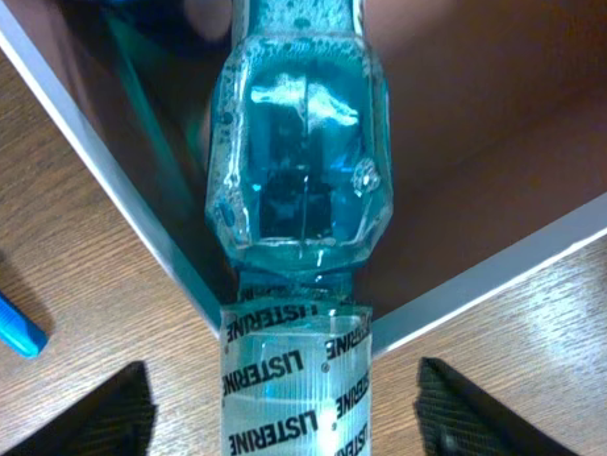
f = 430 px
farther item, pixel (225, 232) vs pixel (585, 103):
Pixel (585, 103)
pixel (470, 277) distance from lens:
10.8 cm
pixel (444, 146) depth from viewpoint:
18.3 cm
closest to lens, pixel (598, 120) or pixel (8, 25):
Pixel (8, 25)
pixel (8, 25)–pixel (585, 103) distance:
19.7 cm
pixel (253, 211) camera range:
7.5 cm
